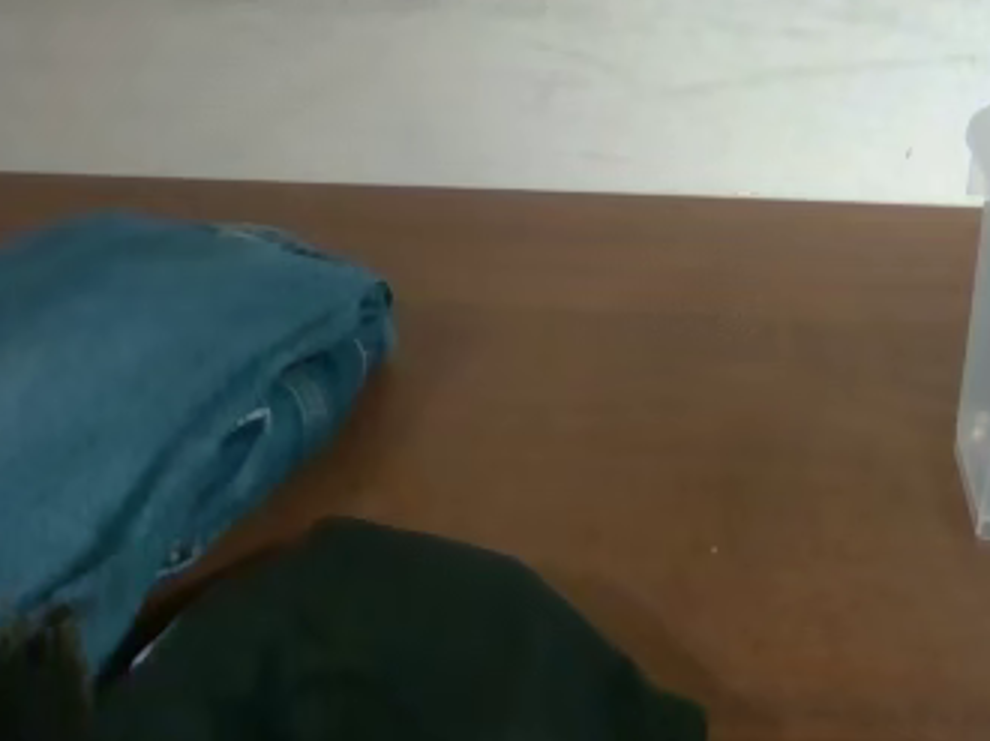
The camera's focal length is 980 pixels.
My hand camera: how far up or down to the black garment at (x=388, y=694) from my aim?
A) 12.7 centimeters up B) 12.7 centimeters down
B) 12.7 centimeters down
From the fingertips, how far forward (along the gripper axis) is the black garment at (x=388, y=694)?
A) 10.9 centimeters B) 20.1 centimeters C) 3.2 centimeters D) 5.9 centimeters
A) 10.9 centimeters
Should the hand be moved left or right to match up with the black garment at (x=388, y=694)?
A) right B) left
B) left
